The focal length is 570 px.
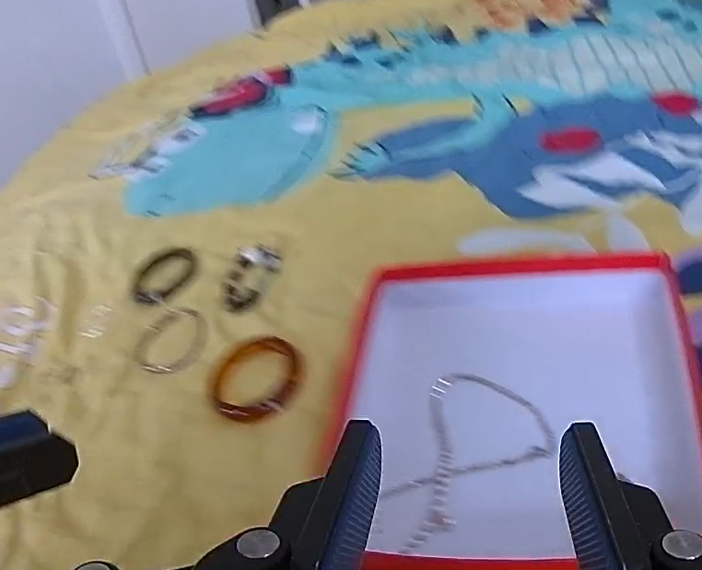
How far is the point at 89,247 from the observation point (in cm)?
67.1

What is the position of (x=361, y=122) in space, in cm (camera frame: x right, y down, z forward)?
(0.9, -20.3, 69.4)

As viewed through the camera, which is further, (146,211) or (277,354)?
(146,211)

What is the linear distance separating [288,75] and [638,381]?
783 mm

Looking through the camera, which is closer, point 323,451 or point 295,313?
point 323,451

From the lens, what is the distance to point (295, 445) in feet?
1.182

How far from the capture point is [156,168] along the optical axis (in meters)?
0.793

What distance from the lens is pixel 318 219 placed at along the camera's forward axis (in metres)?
0.553

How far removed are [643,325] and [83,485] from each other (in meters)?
0.424

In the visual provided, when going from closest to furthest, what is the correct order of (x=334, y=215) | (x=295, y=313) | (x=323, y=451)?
(x=323, y=451)
(x=295, y=313)
(x=334, y=215)

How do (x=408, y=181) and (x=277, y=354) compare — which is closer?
(x=277, y=354)

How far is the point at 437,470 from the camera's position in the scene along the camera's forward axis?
1.044 feet

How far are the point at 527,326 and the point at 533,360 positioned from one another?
1.20 inches

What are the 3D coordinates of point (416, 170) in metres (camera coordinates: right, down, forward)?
(0.064, -0.115, 0.564)

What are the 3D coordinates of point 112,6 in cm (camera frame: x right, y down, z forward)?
(-114.5, -123.5, 221.8)

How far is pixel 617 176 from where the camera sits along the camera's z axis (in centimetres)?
45.3

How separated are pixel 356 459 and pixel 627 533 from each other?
0.050 meters

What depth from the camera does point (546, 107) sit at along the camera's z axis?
59.4cm

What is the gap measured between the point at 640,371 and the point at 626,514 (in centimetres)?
27.7

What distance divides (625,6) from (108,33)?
90.52 inches

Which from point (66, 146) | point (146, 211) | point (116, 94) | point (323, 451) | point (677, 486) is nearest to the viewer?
point (677, 486)

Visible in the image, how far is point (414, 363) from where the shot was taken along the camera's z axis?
0.383 metres

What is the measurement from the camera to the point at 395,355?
1.290 feet
